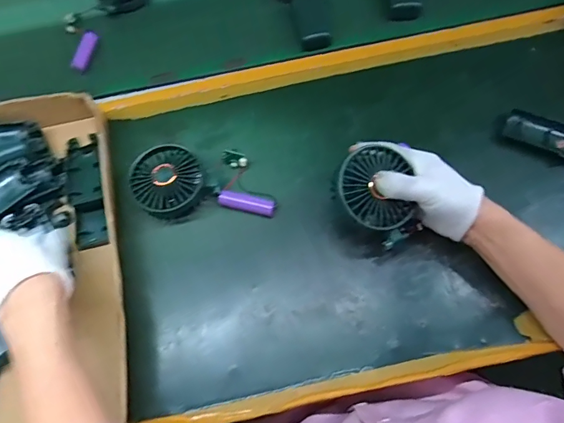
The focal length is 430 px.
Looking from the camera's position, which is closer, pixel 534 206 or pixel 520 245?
pixel 520 245

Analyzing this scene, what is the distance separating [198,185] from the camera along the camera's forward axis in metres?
0.483

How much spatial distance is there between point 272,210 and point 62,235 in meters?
0.232

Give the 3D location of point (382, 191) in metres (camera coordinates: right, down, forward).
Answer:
(0.098, -0.020, 0.416)

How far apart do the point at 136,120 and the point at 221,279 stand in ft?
0.819

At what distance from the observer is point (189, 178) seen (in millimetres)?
489

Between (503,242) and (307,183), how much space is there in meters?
0.229

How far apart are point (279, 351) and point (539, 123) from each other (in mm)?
409

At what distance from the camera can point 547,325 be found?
428mm

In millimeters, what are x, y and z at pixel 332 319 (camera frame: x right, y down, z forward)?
(54, 117, 461)

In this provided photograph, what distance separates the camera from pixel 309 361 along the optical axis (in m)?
0.452

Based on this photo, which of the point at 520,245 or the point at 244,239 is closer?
the point at 520,245

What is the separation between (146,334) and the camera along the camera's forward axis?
46.5cm

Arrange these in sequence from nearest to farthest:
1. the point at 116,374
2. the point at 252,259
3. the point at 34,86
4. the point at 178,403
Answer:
1. the point at 116,374
2. the point at 178,403
3. the point at 252,259
4. the point at 34,86

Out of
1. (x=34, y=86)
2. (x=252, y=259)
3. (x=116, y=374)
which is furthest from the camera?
(x=34, y=86)

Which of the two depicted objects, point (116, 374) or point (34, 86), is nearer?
point (116, 374)

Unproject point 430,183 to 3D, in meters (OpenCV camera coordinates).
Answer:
(0.146, -0.028, 0.420)

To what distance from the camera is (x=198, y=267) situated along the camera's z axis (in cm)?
49.5

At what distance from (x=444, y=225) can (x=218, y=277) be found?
25.2cm

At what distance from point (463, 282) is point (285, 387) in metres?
0.220

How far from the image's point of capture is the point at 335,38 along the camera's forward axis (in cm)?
69.2

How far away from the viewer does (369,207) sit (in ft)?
1.399

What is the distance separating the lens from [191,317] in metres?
0.473
